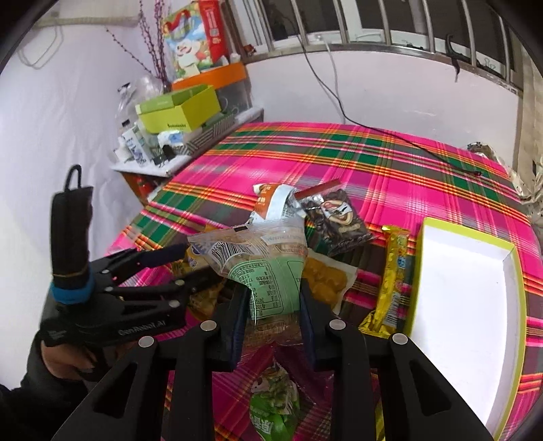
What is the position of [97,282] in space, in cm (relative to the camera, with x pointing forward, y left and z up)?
(12.7, 14.5, -4.3)

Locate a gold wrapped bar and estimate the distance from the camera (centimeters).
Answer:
(394, 278), 16.3 centimeters

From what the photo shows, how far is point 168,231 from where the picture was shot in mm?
318

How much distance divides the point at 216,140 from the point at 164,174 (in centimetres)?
19.8

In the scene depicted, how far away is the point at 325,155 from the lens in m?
0.365

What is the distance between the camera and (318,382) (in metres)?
0.123

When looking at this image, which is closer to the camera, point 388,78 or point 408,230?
point 408,230

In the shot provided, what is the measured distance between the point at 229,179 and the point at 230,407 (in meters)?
0.354

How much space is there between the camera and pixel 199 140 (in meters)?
0.551

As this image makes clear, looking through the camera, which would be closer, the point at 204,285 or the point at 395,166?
the point at 204,285

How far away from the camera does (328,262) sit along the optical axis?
0.650 ft

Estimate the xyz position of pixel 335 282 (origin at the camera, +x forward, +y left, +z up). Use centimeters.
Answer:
(18.5, -6.1, -4.8)

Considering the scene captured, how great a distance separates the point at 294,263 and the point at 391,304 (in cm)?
10.6

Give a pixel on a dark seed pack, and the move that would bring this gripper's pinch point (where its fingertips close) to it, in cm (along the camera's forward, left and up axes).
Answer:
(339, 217), offset (9.0, -7.4, 5.1)

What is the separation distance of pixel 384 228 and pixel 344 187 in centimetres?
10.0

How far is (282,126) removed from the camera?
515mm

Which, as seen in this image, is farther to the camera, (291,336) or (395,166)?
(395,166)

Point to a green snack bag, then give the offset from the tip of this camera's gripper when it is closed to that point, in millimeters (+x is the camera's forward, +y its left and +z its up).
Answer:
(272, 404), offset (-27, 0, -77)

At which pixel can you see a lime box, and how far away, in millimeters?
(180,109), 460 millimeters

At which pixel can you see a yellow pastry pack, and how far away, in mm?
[326,282], 186 mm

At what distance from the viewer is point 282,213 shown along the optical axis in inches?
8.63

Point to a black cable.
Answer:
(407, 140)

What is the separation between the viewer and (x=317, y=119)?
27.00 inches
